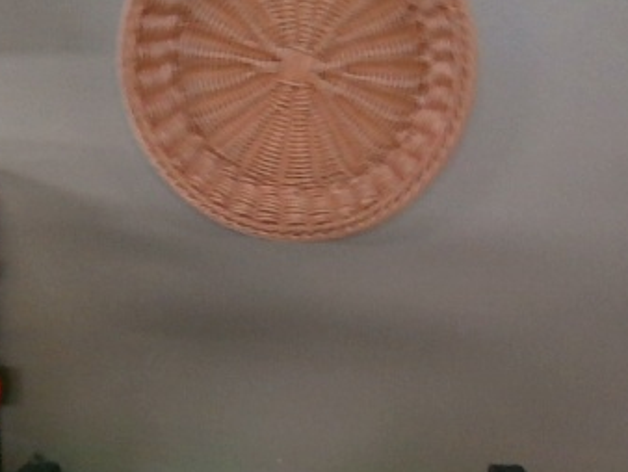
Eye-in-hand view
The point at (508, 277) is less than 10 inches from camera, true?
No
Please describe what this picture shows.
The picture shows a round, woven, orange-brown basket, partly cut off by the top edge, on a plain grey surface, with small dark shapes at the left and bottom edges.
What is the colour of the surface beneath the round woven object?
The surface is grey.
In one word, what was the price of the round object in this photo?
Unknown; the price cannot be determined from the photo.
